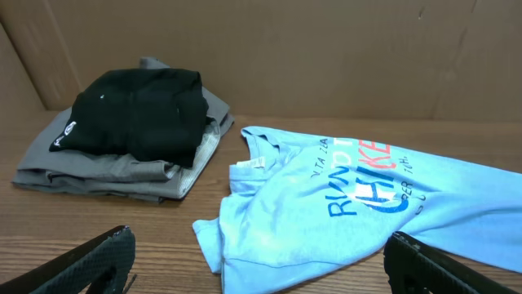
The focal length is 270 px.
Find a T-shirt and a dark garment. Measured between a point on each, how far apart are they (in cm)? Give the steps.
T-shirt: pixel (329, 192), depth ≈ 35.5 cm
Dark garment: pixel (139, 114), depth ≈ 37.7 cm
Difference in the image plane ≈ 28.6 cm
Depth difference = 37.7 - 35.5 = 2.2 cm
Total distance = √(difference in the image plane² + depth difference²) = √(28.6² + 2.2²) = 28.7 cm
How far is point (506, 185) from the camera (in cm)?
39.9
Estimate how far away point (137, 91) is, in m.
0.413
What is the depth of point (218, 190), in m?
0.381
